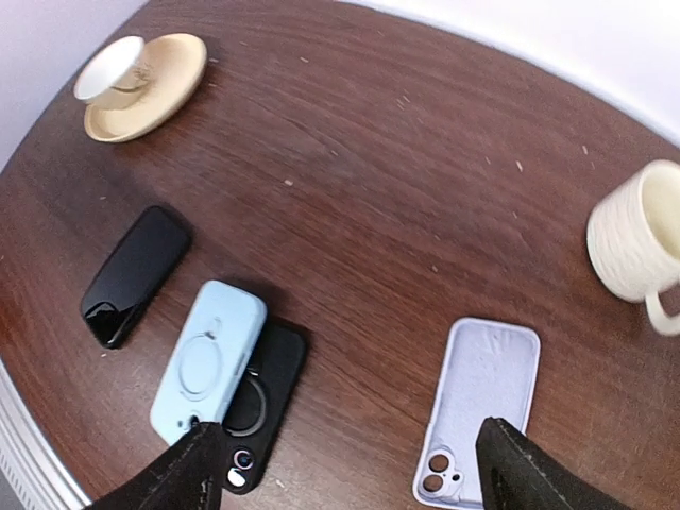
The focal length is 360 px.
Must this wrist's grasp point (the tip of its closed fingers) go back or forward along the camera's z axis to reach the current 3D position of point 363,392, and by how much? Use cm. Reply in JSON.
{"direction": "forward", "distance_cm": 17.8}

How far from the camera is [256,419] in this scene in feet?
0.856

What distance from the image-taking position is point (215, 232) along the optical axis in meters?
0.335

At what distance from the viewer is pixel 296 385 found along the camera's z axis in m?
0.278

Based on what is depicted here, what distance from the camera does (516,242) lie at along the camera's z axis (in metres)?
0.292

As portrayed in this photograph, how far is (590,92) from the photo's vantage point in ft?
1.106

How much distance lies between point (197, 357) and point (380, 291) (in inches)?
6.45

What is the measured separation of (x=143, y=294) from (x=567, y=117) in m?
0.482

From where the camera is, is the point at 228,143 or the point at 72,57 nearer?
the point at 228,143

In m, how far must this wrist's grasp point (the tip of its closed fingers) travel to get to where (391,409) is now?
0.187

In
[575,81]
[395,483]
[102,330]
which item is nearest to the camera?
[395,483]

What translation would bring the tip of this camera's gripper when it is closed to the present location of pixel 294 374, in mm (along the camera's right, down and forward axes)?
(-41, 41, 178)

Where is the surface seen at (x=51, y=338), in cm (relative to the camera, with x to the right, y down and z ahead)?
(-35.3, 10.4, 32.5)

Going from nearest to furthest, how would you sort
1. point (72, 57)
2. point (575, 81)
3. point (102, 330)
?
point (102, 330), point (575, 81), point (72, 57)

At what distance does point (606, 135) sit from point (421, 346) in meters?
0.311

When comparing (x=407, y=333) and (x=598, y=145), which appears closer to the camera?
(x=407, y=333)

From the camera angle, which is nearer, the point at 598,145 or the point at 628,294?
the point at 628,294

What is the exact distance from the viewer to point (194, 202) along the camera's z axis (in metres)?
0.351

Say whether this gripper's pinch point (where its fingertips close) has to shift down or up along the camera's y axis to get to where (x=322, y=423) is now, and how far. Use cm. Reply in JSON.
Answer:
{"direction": "down", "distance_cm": 8.2}

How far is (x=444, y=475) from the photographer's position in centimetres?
23.5

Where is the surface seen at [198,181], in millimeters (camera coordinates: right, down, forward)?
(-157, -76, 359)

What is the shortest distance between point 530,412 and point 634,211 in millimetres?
176

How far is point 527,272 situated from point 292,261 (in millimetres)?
205

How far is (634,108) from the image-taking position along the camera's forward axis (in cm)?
32.5

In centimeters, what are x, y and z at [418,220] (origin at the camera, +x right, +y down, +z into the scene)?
(6.4, -2.8, 31.1)

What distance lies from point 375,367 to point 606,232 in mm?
224

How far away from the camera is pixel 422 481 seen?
23.6 centimetres
